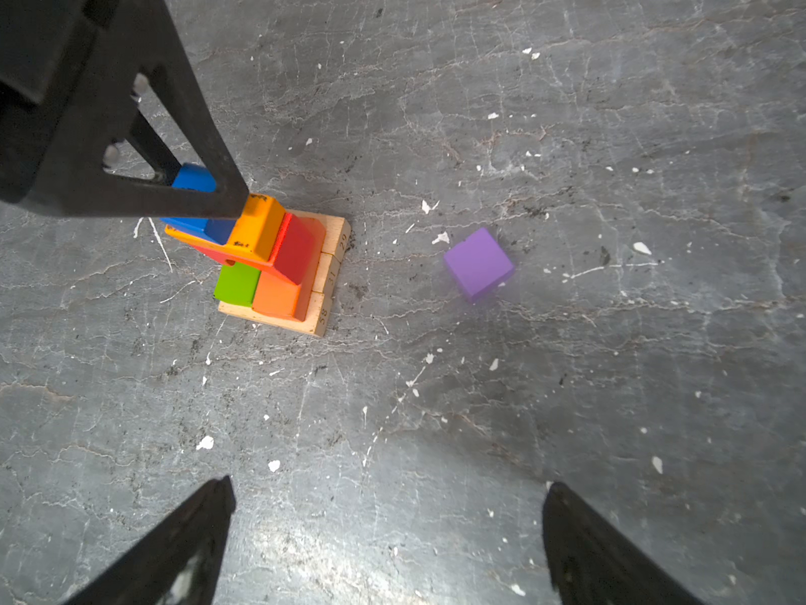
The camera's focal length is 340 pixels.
Which way, right or left, should a helper shove the purple block at (479, 263), as seen by the camera, so the gap between it and the gripper grows?
a: left
b: right
=> b: right
When laying out callouts, which side of the blue block at (213, 230), right or left, is nearer the gripper?
a: left
b: right
=> b: right
Sorting detections by x ascending, would the blue block at (213, 230) come after or before an object sitting exactly at the image centre?
a: after
b: before
=> b: before
